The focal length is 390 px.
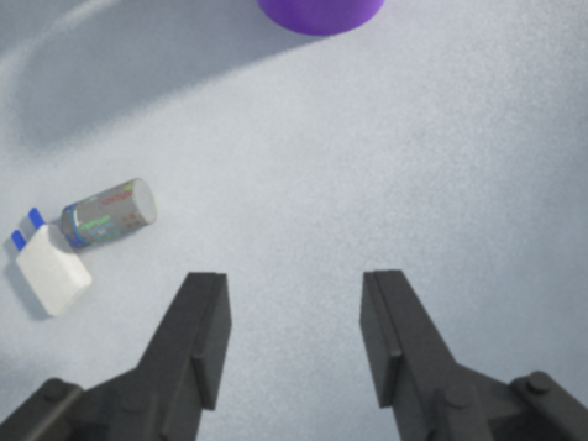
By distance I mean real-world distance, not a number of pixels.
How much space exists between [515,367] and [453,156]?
0.428 ft

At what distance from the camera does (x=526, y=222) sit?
0.19m

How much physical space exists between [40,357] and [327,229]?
0.21 meters

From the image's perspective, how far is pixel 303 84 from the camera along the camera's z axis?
0.665ft

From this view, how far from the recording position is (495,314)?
19.7 centimetres

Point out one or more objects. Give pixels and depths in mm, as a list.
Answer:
- battery (109, 214): 186 mm
- charger (51, 266): 200 mm

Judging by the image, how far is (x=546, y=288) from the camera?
19.4 centimetres

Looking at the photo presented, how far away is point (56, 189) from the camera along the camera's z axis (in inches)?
8.50

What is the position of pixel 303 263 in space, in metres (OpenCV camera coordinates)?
(0.005, 0.023, 0.205)

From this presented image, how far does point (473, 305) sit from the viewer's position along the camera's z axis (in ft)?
0.65

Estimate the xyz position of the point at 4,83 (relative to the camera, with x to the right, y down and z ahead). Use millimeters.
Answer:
(-211, -95, 219)

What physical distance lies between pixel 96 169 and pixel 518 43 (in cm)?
26.4

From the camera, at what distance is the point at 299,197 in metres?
0.20

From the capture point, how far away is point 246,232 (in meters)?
0.21

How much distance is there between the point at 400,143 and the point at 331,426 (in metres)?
0.16
